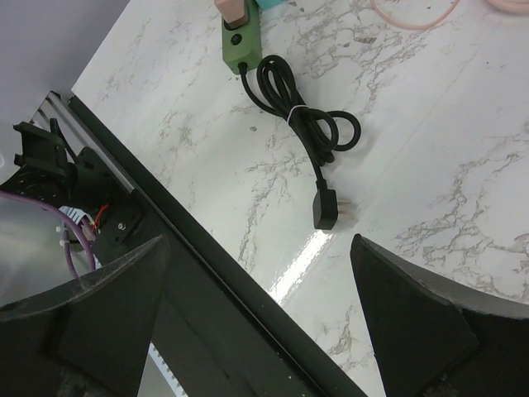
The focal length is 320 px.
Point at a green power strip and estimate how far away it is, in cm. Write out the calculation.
Position in the image: (241, 41)
Edge pixels: (222, 37), (260, 37)
Size in pixels = 260 - 222 = 38 px
Real size ≈ 5.1 cm
Distance from the camera = focal length * real size / size in pixels = 320 * 5.1 / 38 = 42.9 cm
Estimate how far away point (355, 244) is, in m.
0.143
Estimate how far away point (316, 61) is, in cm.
39.7
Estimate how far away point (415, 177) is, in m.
0.317
